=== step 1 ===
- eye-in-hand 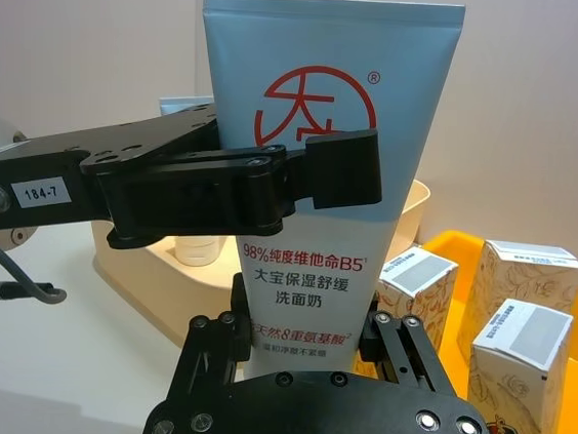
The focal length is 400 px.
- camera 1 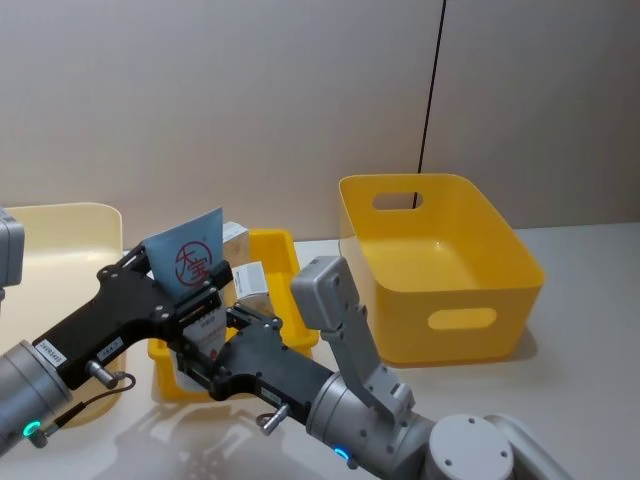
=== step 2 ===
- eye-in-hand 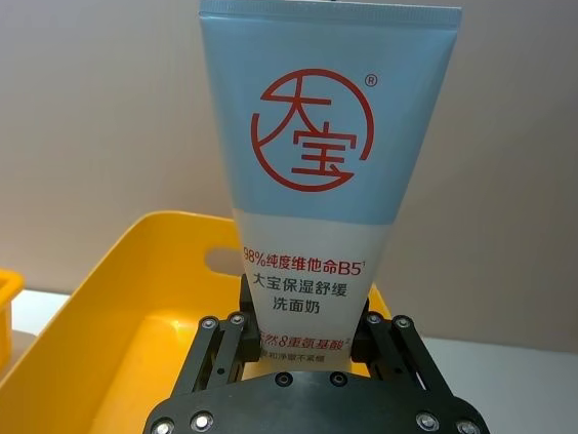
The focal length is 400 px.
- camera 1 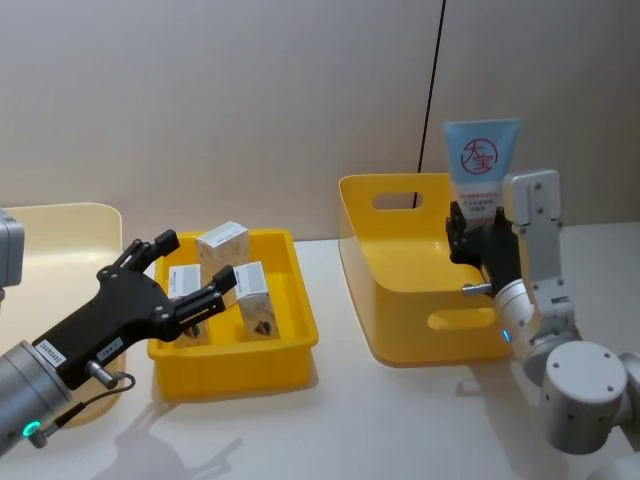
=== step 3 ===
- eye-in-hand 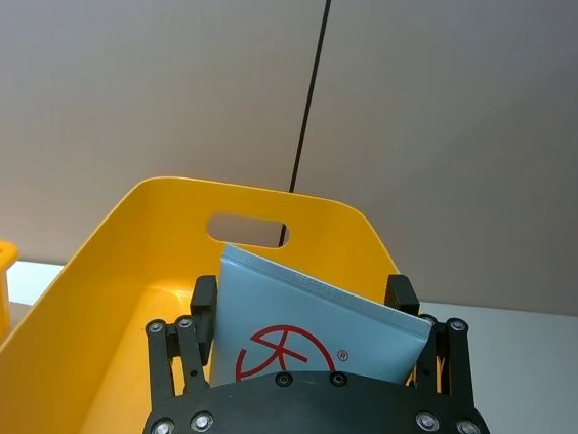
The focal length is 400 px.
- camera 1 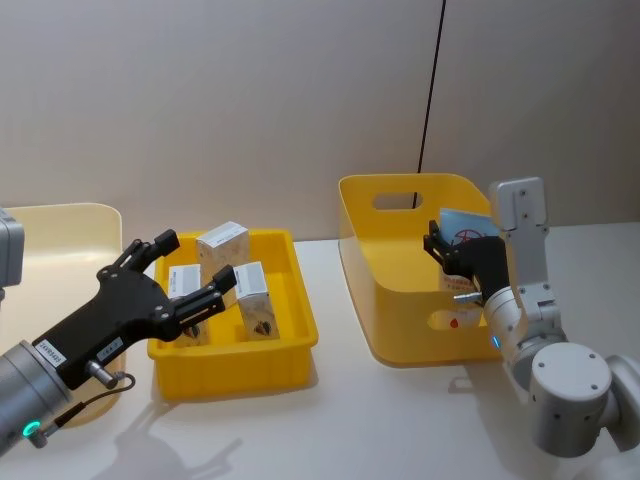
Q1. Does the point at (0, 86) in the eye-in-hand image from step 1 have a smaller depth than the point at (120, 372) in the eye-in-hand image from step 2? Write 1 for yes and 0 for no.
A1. 0

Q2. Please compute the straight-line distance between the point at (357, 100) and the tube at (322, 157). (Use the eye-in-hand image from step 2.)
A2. 2.0 cm

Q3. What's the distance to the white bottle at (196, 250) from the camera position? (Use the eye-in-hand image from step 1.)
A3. 42.9 cm

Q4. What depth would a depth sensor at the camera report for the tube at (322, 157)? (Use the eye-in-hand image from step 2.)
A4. 12.5 cm

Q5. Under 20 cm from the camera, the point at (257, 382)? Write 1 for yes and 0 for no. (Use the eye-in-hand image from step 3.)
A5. 1

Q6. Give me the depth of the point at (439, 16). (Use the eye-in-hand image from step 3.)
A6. 34.5 cm

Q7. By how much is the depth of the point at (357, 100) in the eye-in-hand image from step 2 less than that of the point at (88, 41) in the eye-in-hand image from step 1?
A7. 53.7 cm

